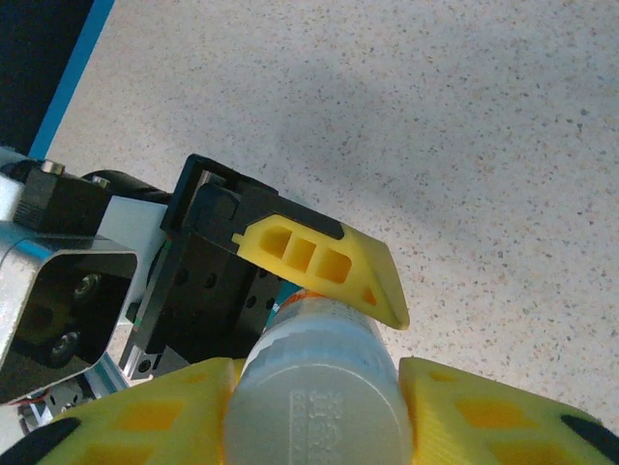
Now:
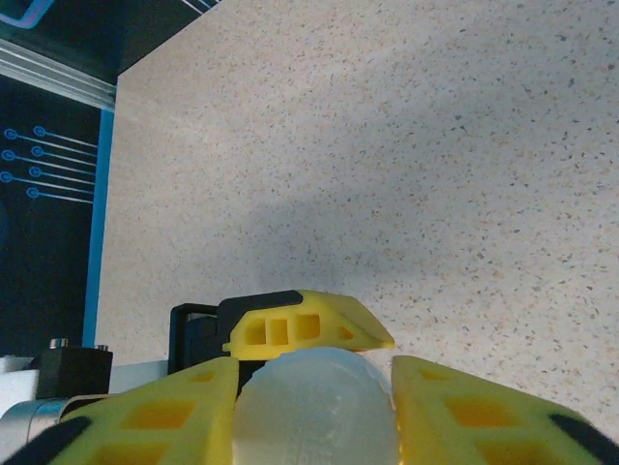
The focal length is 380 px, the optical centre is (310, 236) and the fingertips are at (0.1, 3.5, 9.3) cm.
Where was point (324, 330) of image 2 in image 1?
[349, 281]
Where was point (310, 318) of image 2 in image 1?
[341, 259]
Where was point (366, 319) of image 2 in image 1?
[394, 287]
